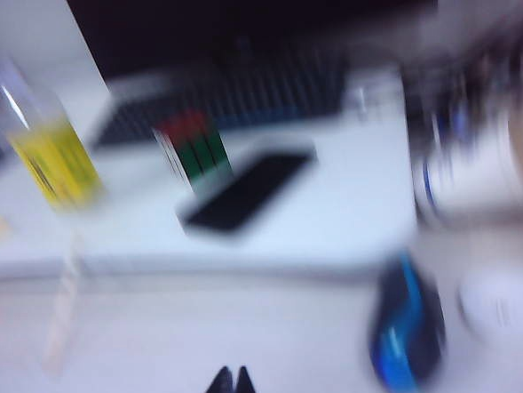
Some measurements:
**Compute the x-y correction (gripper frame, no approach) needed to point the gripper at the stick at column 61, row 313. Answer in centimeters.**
23.5 to the left and 25.3 down

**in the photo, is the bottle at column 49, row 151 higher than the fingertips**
yes

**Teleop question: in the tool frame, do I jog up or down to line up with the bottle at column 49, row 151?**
down

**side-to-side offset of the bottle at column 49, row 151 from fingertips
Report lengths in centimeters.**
24.3 to the left

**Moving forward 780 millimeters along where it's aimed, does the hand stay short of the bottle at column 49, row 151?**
no

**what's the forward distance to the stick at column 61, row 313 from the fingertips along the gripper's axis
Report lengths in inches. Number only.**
10.3

